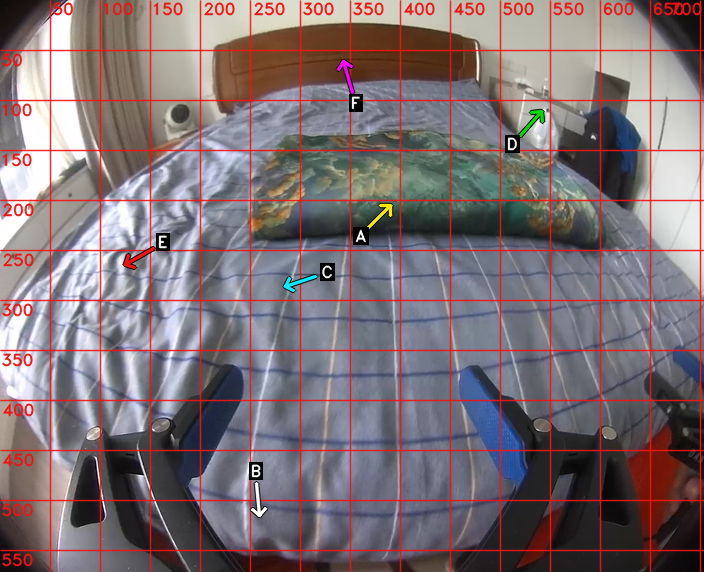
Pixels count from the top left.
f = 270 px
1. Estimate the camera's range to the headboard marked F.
125.1 centimeters
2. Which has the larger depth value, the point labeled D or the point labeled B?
the point labeled D
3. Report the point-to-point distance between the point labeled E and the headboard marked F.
172.6 centimeters
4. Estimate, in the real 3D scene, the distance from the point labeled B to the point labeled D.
209.9 centimeters
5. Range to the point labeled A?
28.3 centimeters
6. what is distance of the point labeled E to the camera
29.0 centimeters
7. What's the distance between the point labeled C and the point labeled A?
14.0 centimeters
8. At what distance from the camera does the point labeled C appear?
25.6 centimeters
